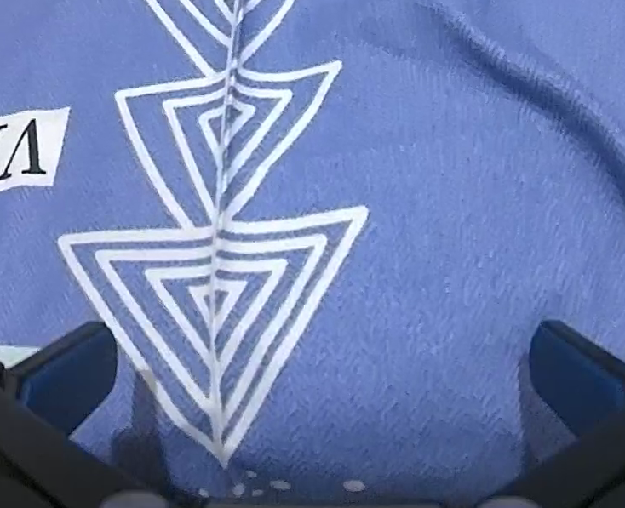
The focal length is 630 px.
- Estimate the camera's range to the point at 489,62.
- Around 19.4cm
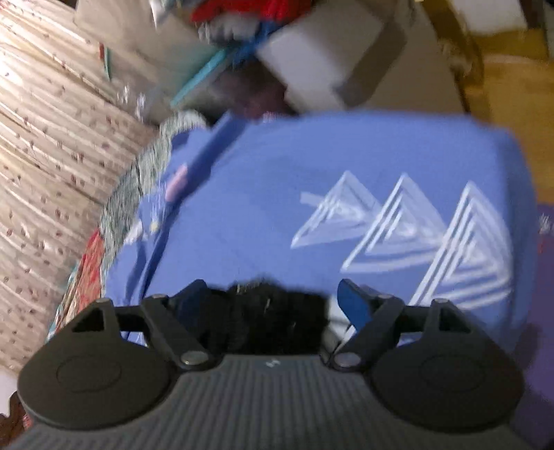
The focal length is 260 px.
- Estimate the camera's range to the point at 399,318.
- Around 7.8cm
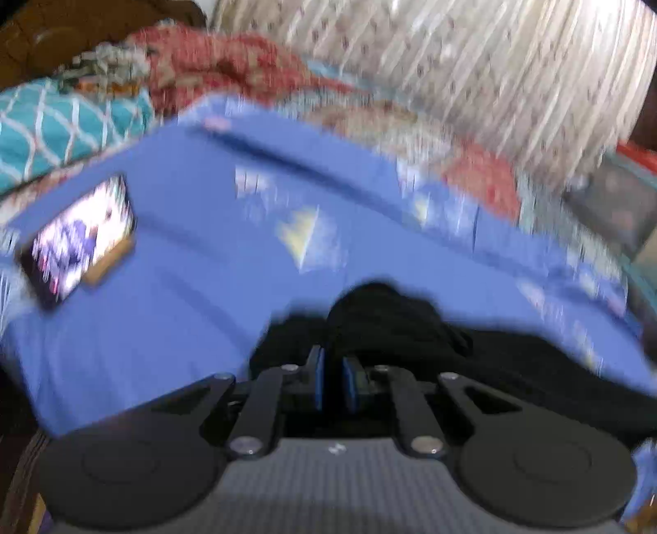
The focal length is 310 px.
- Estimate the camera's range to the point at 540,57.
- Around 93.4cm
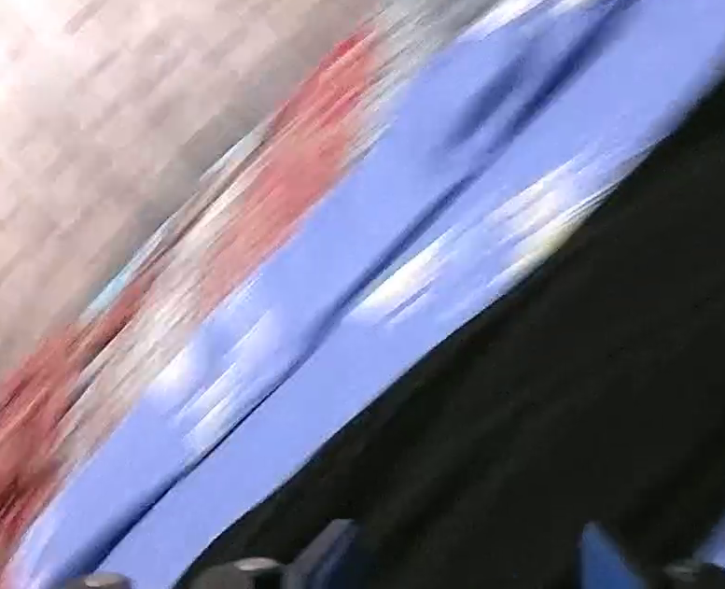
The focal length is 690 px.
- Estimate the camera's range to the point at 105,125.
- Around 150.2cm
